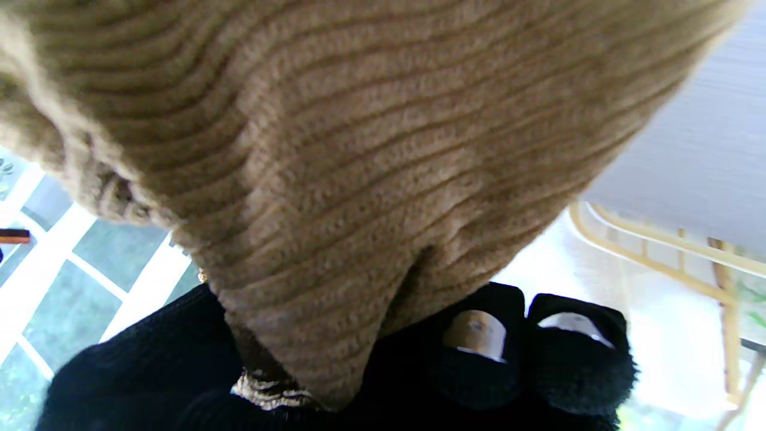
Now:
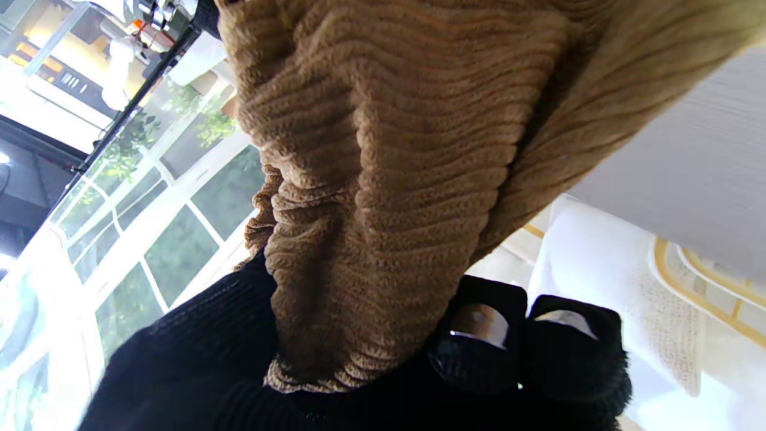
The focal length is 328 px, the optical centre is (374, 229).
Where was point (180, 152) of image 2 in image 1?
[47, 197]
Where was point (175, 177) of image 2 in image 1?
[45, 229]
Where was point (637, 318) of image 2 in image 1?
[571, 276]
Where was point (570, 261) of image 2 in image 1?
hidden
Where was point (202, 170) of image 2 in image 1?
[81, 214]
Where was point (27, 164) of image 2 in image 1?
out of view
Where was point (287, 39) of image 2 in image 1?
moved
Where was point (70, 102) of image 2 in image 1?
out of view
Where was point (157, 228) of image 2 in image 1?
[33, 296]
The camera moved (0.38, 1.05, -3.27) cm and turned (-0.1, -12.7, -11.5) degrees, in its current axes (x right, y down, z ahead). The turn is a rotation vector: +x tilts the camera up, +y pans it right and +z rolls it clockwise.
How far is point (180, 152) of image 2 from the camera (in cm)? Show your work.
Match in image 1: (47, 197)
Lens distortion: small
Corrected for the turn = (47, 197) rotated by (0.1, 12.7, 11.5) degrees = (177, 154)
Parallax in x = 177 − 180 = -3 px, too small to triangulate
Depth ≈ 86.1 cm
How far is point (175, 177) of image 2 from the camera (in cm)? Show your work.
Match in image 1: (45, 229)
Lens distortion: small
Corrected for the turn = (45, 229) rotated by (0.1, 12.7, 11.5) degrees = (171, 180)
Parallax in x = 171 − 175 = -4 px, too small to triangulate
Depth ≈ 82.0 cm
